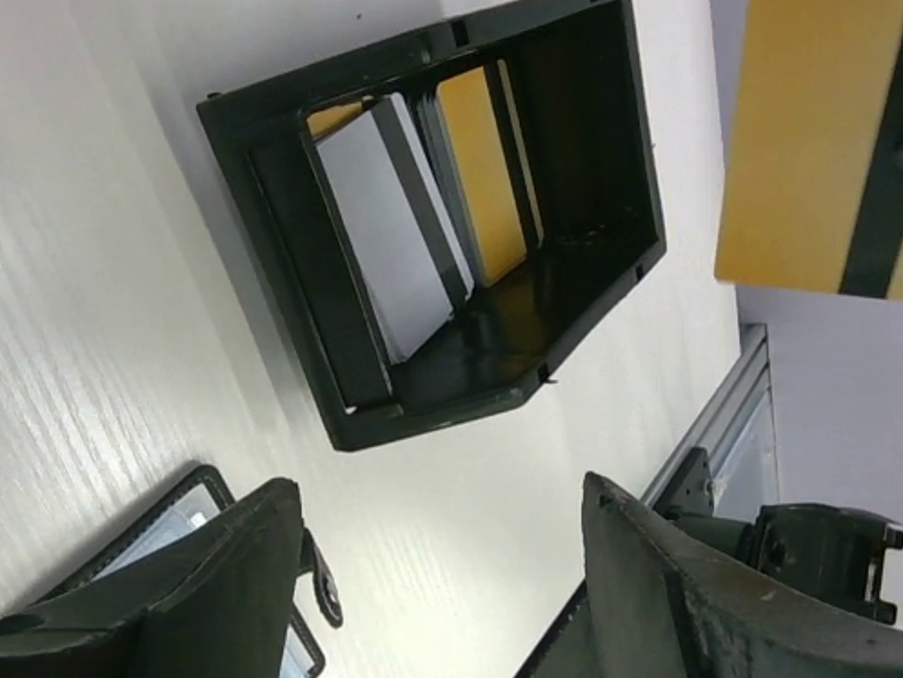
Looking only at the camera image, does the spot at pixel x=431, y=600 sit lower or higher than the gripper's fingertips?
Lower.
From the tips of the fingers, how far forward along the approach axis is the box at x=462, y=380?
8.6 cm.
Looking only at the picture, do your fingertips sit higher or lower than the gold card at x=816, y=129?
Lower.
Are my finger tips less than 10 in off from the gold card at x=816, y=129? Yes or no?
Yes.
